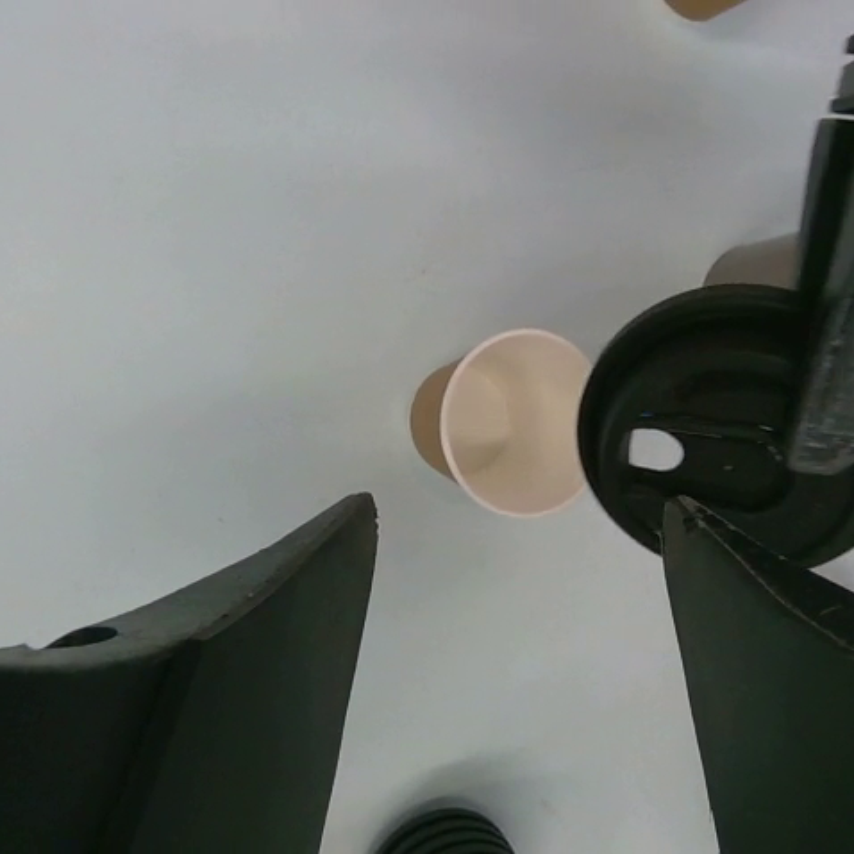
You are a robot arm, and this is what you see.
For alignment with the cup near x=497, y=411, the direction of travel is left.
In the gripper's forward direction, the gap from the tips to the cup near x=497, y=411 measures 0.19 m.
